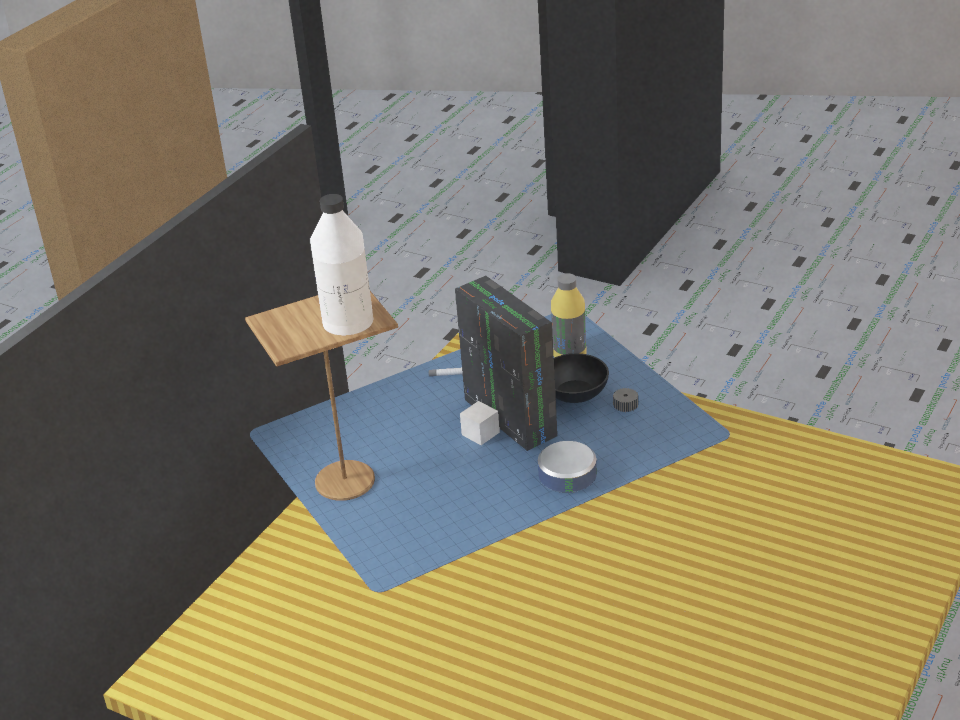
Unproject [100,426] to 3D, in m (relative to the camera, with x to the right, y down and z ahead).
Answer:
(-0.548, 0.096, 2.242)

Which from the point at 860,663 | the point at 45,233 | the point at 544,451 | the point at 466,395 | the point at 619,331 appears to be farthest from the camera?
the point at 619,331

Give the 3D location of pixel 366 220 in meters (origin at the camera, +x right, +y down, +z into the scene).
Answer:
(-0.352, -0.433, 4.816)

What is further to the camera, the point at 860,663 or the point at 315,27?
the point at 315,27

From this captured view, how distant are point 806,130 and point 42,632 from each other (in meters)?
3.533

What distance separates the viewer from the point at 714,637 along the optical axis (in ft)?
6.505

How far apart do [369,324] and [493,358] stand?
0.859ft

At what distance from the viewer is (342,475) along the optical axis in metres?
2.279

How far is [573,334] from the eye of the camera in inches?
97.18

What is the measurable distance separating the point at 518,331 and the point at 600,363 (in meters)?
0.263

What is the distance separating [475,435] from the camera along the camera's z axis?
233.7 centimetres

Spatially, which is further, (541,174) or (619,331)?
(541,174)

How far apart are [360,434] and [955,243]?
104.17 inches

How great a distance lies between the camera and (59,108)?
11.691 feet

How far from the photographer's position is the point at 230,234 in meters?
2.406

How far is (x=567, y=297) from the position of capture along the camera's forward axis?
243.9cm

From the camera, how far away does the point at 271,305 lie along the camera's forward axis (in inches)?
100.38
